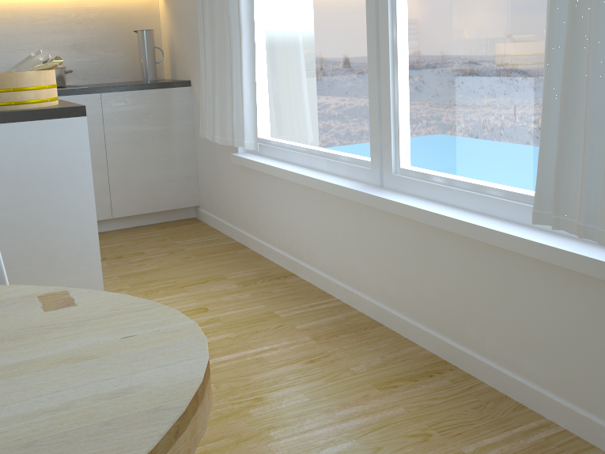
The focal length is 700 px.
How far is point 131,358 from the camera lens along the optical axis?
3.03 feet

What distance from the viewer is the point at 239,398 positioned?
7.66ft

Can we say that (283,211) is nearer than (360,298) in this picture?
No

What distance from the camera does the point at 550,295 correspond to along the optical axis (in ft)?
6.77

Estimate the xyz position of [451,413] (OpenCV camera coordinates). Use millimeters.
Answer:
(453, 563, 2200)

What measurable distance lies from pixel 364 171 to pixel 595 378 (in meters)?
1.29

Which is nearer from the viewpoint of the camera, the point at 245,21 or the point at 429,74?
the point at 429,74

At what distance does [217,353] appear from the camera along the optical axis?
268 cm

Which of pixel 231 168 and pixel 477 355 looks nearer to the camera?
pixel 477 355

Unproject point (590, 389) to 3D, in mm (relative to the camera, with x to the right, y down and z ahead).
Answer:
(789, 443, 1998)

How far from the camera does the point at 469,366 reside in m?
2.44

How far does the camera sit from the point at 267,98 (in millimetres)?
3759

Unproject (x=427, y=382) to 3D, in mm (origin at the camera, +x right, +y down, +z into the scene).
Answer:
(414, 514, 2397)

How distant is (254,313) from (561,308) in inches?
54.9

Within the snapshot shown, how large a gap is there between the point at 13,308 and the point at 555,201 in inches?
52.1

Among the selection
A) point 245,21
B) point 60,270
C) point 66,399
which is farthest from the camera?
point 245,21

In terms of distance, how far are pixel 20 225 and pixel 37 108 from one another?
0.43 m

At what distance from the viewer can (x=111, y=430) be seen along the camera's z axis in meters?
0.75

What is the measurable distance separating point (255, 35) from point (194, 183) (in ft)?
4.26

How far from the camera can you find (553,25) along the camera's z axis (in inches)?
69.7

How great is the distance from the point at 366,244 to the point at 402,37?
0.85 metres

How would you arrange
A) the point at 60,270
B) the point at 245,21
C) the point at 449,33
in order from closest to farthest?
the point at 449,33
the point at 60,270
the point at 245,21

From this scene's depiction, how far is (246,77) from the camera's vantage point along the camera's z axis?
3556 mm
